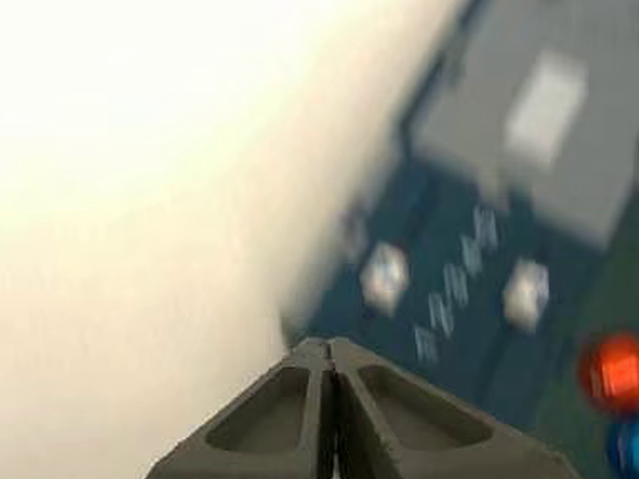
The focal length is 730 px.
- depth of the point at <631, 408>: 30.4 cm
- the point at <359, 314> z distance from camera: 30.8 cm
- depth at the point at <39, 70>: 35.8 cm
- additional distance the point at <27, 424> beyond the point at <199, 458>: 22.5 cm
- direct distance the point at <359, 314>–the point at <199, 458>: 22.5 cm
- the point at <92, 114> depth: 35.2 cm
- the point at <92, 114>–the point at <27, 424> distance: 15.0 cm
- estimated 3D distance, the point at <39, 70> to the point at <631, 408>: 31.6 cm
